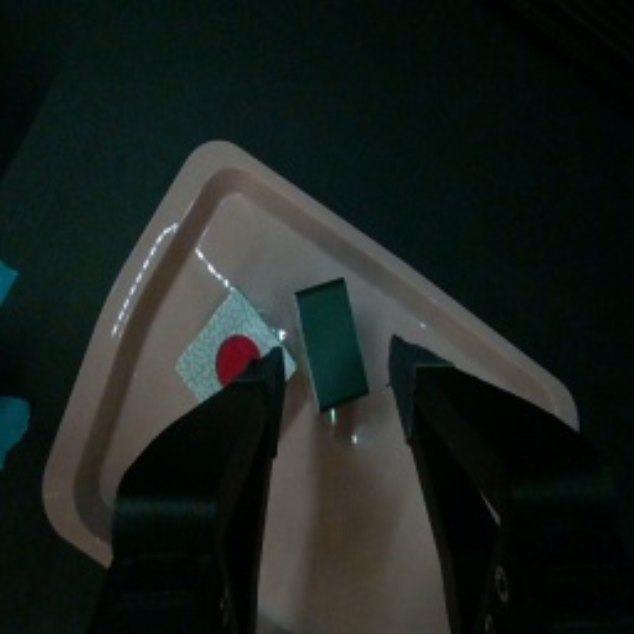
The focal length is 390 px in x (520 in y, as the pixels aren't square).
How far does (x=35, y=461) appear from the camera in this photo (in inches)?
6.54

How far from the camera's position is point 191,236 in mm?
182

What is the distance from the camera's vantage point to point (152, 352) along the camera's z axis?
0.581 ft

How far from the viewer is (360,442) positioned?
186mm

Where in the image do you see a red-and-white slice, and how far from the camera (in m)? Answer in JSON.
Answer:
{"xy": [229, 365], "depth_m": 0.160}

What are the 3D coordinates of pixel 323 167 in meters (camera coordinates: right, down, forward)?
(0.002, -0.058, 0.198)

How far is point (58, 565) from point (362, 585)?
0.133 metres

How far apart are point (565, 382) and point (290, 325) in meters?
0.148

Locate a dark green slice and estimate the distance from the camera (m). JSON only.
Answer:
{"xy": [328, 340], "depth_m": 0.151}

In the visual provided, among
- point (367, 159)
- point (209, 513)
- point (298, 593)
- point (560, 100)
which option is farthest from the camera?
point (560, 100)

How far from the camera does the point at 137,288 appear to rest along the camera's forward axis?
0.171 m

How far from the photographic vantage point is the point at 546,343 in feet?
0.675

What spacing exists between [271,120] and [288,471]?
131mm

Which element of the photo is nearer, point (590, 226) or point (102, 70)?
point (102, 70)

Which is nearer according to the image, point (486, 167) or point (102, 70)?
point (102, 70)

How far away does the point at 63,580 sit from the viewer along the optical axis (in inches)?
6.42

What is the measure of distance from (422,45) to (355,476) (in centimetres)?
17.7

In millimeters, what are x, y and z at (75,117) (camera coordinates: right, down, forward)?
(-117, -72, 183)

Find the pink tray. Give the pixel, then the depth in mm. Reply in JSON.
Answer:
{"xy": [186, 261], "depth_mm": 183}

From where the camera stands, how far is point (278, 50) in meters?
0.202
